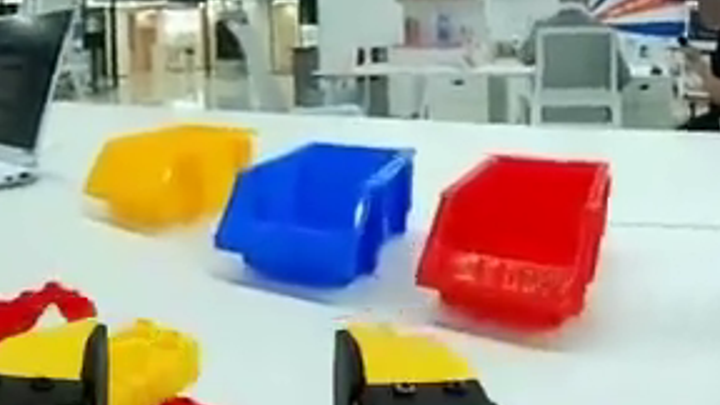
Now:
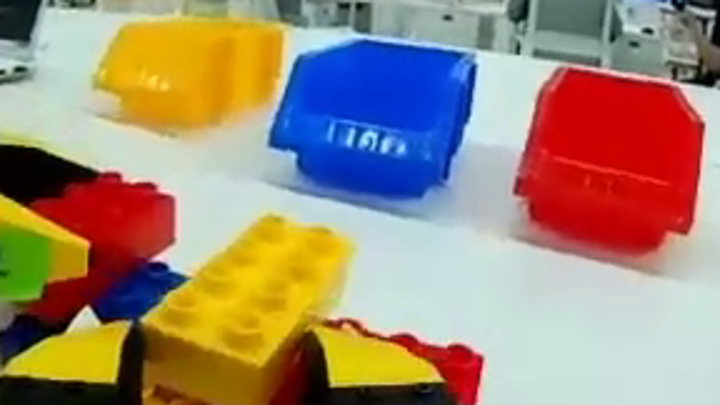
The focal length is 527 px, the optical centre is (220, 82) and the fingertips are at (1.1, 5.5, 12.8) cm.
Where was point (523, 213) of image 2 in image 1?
[435, 300]
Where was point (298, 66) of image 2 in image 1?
[242, 177]
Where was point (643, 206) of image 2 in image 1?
[539, 290]
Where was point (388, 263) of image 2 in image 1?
[296, 354]
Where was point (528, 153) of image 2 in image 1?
[428, 248]
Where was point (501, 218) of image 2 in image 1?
[418, 305]
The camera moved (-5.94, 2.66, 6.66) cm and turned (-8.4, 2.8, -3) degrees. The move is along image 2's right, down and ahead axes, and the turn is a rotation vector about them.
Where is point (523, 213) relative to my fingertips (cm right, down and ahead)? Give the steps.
Same point in image 1: (435, 300)
Lens distortion: too large to triangulate
Estimated depth ≈ 28.5 cm
Right of the camera ≈ 19.1 cm
Down from the camera ≈ 8.3 cm
Offset = (right, down, depth) - fingertips = (19.1, 8.3, 28.5) - (1.1, 5.5, 12.8) = (18.0, 2.8, 15.7) cm
Would the fingertips close on that exact spot? no
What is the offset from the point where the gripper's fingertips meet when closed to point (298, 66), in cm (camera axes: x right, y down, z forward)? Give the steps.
Same point in image 1: (242, 177)
Lens distortion: small
With the camera's turn undone = (242, 177) rotated by (8.4, -2.8, 3) degrees = (213, 99)
Parallax in x = 213 - 298 = -85 px
Pixels from centre = 213 - 220 = -7 px
Depth = (focal length × move right - pixels from centre × move ahead) / parallax = (527 × (-5.94) - (-7) × 6.66) / (-85) = (-3130.38 - (-46.62)) / (-85) = -3083.76 / (-85) = 36.3 cm
Right of the camera = (x - centre x) × depth / focal length = (298 - 220) × 36.3 / 527 = 5.4 cm
Down from the camera = (y - centre y) × depth / focal length = (66 - 82) × 36.3 / 527 = -1.1 cm
Offset = (right, down, depth) - fingertips = (5.4, -1.1, 36.3) - (1.1, 5.5, 12.8) = (4.3, -6.6, 23.5) cm
Would the fingertips close on that exact spot? no
